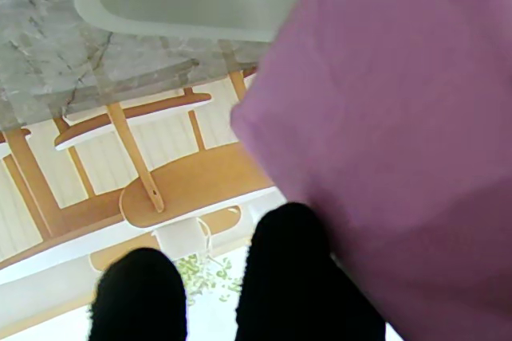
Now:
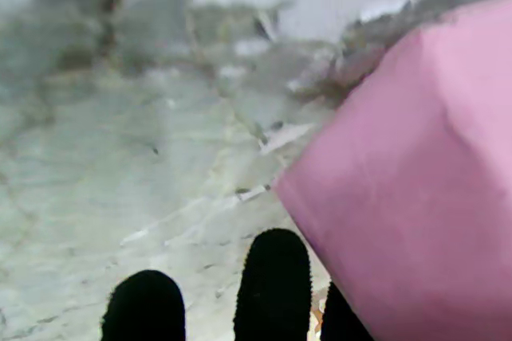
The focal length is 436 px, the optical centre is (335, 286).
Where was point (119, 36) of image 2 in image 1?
out of view
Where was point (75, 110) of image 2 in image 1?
out of view
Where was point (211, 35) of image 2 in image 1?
out of view
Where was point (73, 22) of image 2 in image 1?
out of view
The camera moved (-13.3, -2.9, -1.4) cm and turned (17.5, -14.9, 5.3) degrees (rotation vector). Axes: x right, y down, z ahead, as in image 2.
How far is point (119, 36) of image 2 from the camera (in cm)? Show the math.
Match in image 1: out of view, so can't triangulate
Depth by eye ≈ 7.0 cm
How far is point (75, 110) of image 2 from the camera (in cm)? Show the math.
Match in image 1: out of view, so can't triangulate
Depth by eye ≈ 8.1 cm
